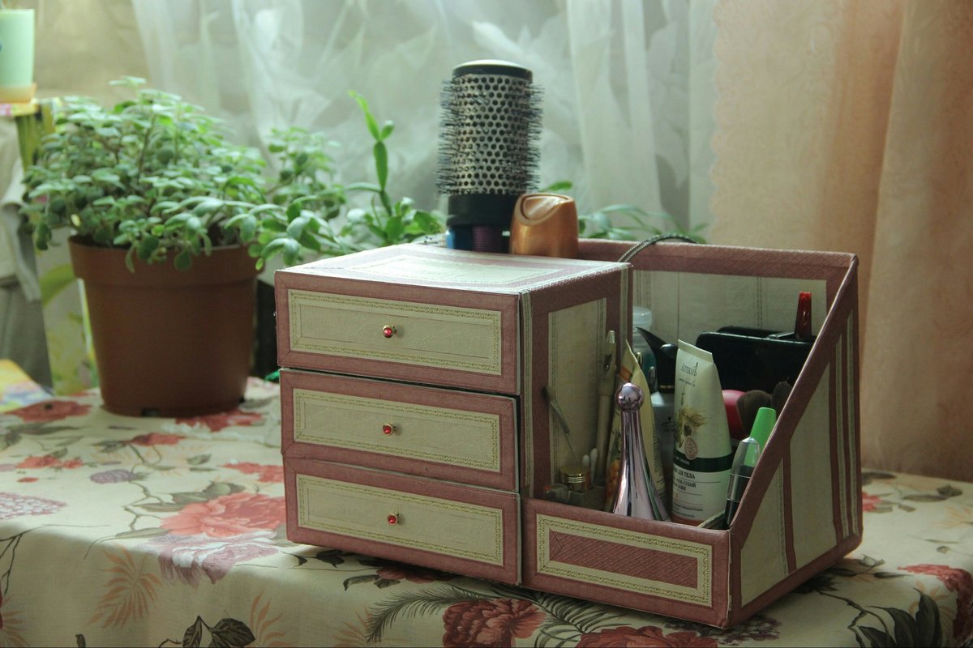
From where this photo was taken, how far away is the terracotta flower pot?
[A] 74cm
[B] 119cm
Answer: [B]
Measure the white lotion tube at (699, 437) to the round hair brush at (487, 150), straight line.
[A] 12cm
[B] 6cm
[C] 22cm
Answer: [C]
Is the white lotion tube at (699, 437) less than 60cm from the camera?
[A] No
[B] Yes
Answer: [A]
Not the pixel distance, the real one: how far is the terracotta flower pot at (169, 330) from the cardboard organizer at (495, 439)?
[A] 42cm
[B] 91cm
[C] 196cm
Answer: [A]
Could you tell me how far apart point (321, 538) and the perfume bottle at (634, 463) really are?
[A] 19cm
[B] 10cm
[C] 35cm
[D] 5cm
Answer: [A]
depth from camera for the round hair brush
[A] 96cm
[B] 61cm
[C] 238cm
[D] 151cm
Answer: [A]
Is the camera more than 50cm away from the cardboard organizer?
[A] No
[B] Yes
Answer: [B]
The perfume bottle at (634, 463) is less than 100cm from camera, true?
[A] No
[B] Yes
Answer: [B]
